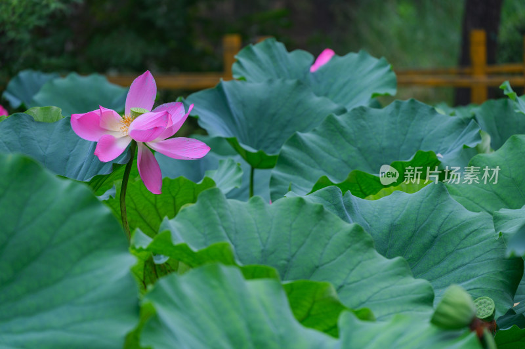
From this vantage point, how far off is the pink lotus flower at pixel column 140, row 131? 140 centimetres.
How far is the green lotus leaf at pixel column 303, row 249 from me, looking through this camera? 134 centimetres.
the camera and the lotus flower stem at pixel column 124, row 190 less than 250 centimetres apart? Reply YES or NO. YES.
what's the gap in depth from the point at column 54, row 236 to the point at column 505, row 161 60 centimetres.
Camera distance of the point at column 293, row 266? 133 centimetres.
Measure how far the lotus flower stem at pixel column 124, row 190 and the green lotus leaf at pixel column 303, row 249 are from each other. 34 centimetres.
